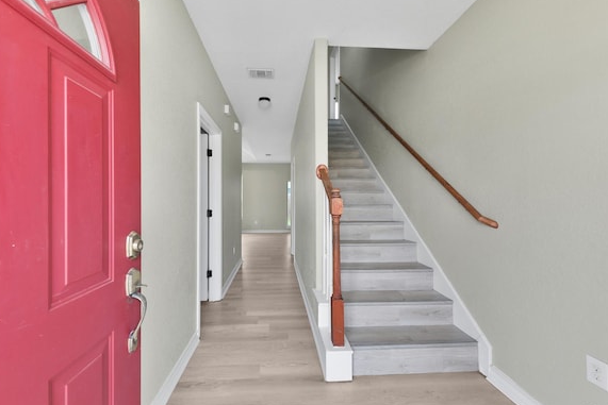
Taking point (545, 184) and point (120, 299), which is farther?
point (545, 184)

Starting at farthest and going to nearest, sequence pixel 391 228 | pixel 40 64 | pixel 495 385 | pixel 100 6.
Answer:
pixel 391 228 → pixel 495 385 → pixel 100 6 → pixel 40 64

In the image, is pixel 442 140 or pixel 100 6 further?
pixel 442 140

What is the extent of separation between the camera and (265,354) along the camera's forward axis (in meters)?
2.13

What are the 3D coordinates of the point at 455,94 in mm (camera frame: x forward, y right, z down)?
(2193, 1143, -831)

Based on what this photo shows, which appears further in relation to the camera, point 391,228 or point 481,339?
point 391,228

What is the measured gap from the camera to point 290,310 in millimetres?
2951

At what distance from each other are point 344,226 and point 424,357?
1.29 metres

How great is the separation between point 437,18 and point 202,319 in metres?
3.23

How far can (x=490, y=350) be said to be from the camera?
192 centimetres

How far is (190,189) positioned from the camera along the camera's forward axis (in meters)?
2.07

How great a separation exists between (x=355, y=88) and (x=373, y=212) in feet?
8.20

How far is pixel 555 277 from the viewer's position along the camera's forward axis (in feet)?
4.93

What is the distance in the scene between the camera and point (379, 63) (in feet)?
11.9

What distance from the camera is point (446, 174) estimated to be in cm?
233

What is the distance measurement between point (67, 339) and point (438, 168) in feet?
8.27

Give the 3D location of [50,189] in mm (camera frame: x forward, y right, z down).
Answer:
(633, -594, -30)

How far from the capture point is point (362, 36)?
7.54 ft

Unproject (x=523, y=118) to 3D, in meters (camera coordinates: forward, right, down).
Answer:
(1.64, 1.22, -0.48)

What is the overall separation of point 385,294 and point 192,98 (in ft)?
7.16

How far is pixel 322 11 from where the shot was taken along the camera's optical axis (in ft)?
6.39

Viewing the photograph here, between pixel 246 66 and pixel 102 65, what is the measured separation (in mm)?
2229

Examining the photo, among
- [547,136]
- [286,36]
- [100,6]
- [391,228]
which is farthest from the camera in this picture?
[391,228]
